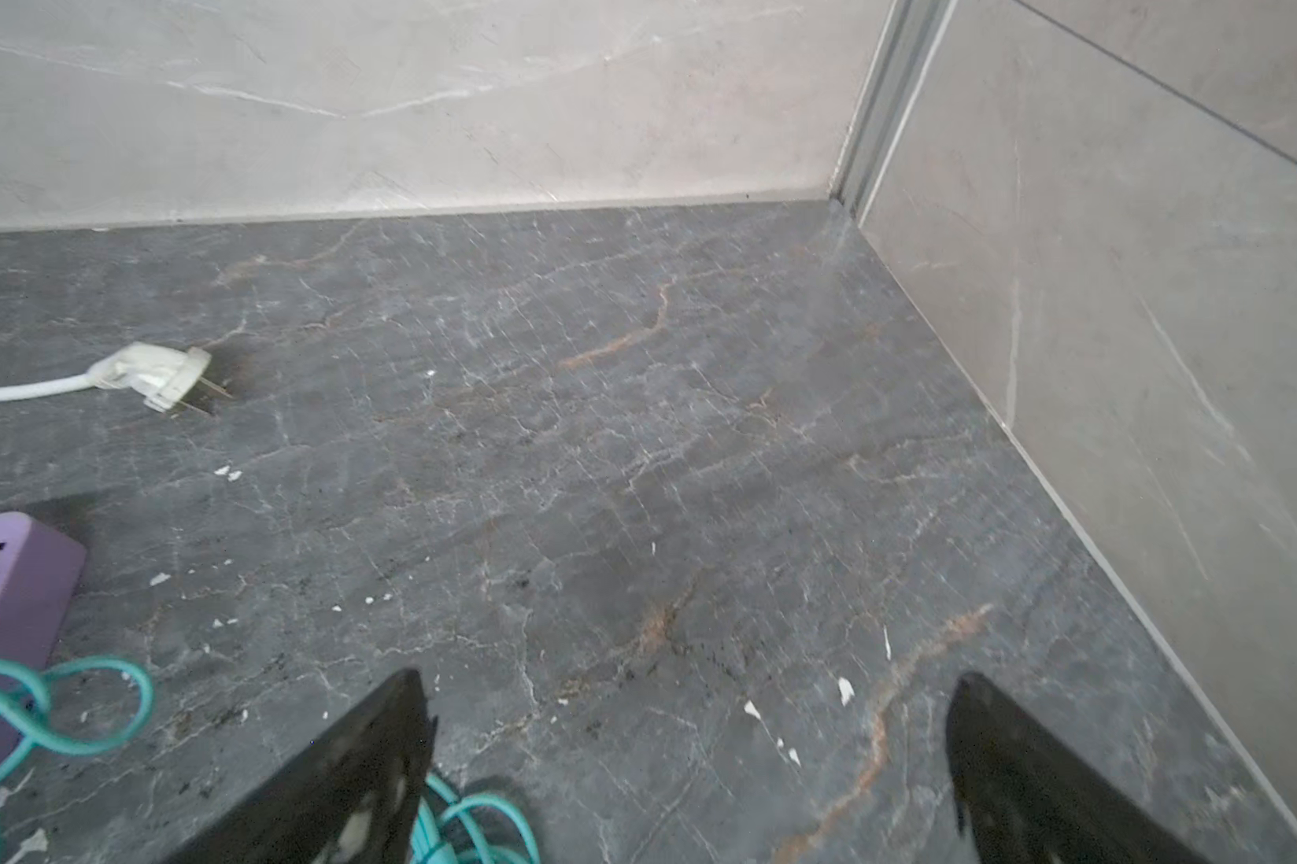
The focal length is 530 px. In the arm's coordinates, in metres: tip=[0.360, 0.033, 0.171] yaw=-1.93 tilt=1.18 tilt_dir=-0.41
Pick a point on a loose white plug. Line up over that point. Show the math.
Loose white plug: at (164, 377)
Going straight down, the gripper lands at: (634, 794)
Offset right in the picture ≈ -0.250 m
Offset up in the picture ≈ 0.158 m
Picture right, in the arm's axes = (cos(yaw), sin(yaw)) = (cos(-1.93), sin(-1.93)) = (-0.352, -0.936)
Picture up, in the arm's axes = (-sin(yaw), cos(yaw)) = (0.936, -0.352)
Move = offset right × picture right + offset up × picture up = -0.250 × (-0.352, -0.936) + 0.158 × (0.936, -0.352) = (0.236, 0.178) m
Target = tip + move = (0.360, 0.033) + (0.236, 0.178) = (0.596, 0.211) m
Distance to move = √(0.236² + 0.178²) = 0.296 m
Lined up before the move (within 0.02 m)? 0.296 ≥ 0.02, so no
